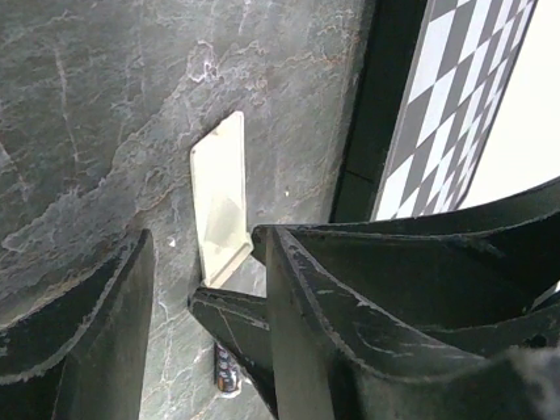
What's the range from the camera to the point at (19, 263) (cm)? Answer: Approximately 11.3 cm.
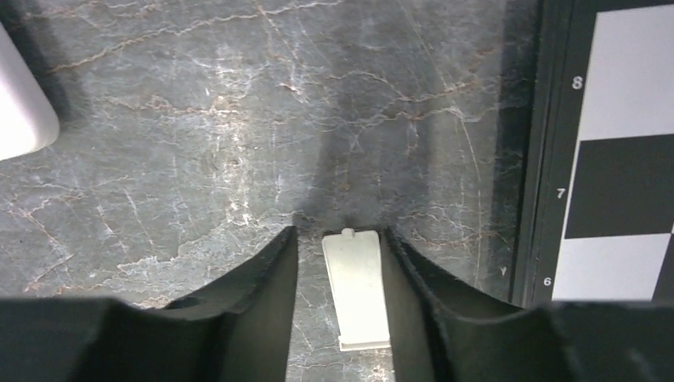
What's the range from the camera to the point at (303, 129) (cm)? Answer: Approximately 13.7 cm.
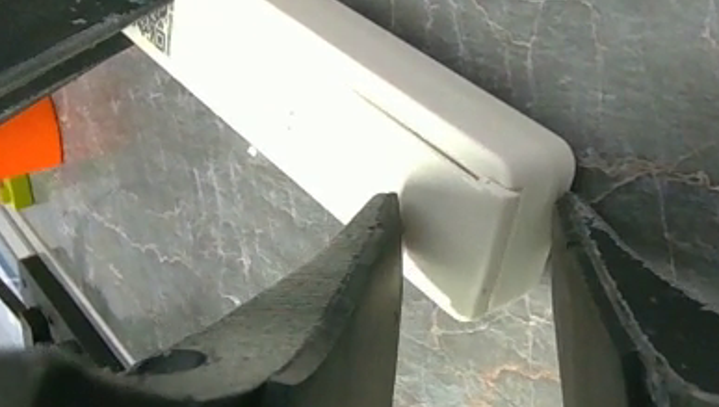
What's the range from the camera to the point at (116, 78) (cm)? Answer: Approximately 32.2 cm.
